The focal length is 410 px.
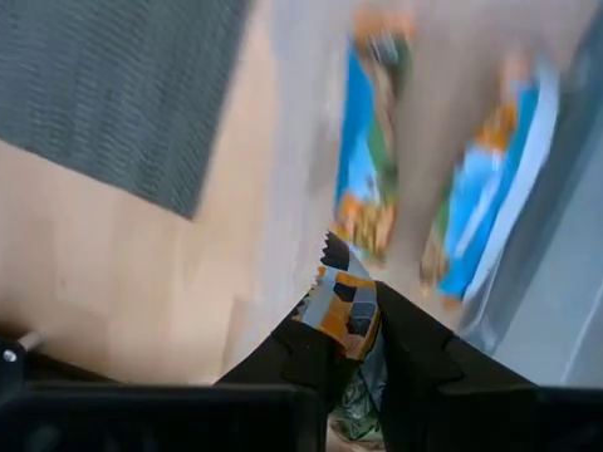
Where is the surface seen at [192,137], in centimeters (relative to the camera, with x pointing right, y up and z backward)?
(-6.8, 5.5, -25.1)

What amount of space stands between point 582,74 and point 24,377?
1.361 feet

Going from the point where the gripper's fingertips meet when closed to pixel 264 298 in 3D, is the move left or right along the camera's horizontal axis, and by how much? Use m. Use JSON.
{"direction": "left", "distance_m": 0.033}

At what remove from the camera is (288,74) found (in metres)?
0.233

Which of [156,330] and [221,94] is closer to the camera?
[221,94]

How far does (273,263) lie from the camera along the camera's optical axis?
26.6cm

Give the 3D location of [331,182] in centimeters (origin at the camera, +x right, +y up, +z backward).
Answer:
(1.8, 2.6, -24.5)

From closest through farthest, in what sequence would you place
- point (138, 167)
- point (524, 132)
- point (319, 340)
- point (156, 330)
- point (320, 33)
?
point (319, 340) → point (524, 132) → point (320, 33) → point (138, 167) → point (156, 330)

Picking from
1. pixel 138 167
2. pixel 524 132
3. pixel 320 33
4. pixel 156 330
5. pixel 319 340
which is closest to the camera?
pixel 319 340

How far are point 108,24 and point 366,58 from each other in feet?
0.507

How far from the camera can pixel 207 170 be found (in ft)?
0.837

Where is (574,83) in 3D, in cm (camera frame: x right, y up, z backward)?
(14.1, 7.4, -21.2)

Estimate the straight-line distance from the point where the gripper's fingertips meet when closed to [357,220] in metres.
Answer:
0.122

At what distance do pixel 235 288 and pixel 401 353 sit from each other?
0.216 metres

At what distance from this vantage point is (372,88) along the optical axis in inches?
8.69

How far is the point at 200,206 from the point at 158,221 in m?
0.032

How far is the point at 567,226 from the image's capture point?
0.758 ft

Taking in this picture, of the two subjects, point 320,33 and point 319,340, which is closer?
point 319,340

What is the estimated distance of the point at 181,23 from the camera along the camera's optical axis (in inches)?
9.20

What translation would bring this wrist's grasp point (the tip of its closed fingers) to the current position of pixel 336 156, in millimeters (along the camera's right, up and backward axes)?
(13, 61, -131)

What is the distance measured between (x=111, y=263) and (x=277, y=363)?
25.8 centimetres

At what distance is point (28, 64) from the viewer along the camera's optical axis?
0.255 m

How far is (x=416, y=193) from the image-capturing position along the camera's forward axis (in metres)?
0.240

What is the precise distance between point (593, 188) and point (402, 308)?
19.9 cm

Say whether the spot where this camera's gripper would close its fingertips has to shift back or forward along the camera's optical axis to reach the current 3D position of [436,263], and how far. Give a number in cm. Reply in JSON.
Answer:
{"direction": "forward", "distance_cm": 12.4}

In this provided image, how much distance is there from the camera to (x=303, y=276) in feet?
0.867

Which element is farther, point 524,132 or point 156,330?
point 156,330
